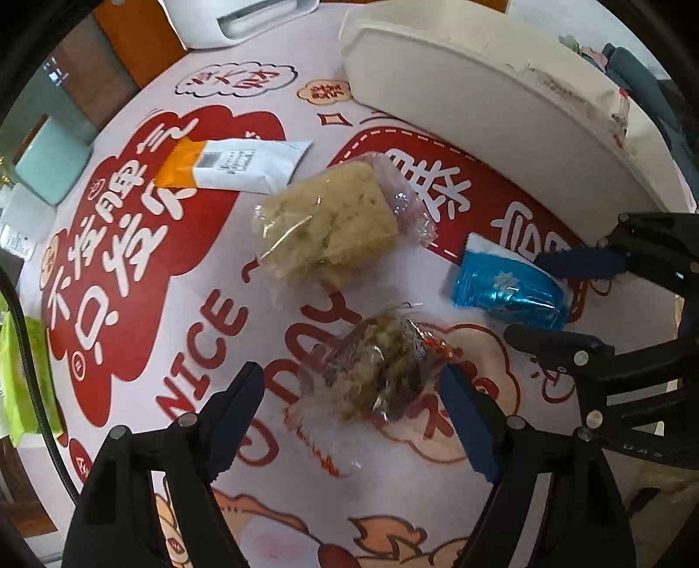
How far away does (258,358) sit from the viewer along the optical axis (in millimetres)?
143

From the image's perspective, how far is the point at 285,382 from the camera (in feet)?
0.457

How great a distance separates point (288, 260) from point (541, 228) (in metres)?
0.177

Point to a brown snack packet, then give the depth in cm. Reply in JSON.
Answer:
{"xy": [376, 367], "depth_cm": 10.9}

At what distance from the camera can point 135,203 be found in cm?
18.3

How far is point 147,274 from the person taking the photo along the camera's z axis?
162 mm

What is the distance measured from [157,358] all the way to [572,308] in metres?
0.288

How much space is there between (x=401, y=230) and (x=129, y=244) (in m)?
0.219

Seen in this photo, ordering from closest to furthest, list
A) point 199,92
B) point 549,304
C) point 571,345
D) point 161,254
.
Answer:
point 571,345
point 549,304
point 161,254
point 199,92

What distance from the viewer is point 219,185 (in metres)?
0.171

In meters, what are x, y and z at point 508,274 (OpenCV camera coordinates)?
(0.087, -0.012, 0.127)

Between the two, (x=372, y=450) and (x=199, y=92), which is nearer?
(x=372, y=450)

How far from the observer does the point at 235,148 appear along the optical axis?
16.1 centimetres

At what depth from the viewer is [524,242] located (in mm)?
153

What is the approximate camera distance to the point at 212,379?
5.54 inches

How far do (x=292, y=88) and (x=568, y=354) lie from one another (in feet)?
1.000

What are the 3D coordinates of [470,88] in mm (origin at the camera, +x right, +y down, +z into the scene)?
(75, -128, 115)

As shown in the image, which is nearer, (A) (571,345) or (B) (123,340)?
(A) (571,345)
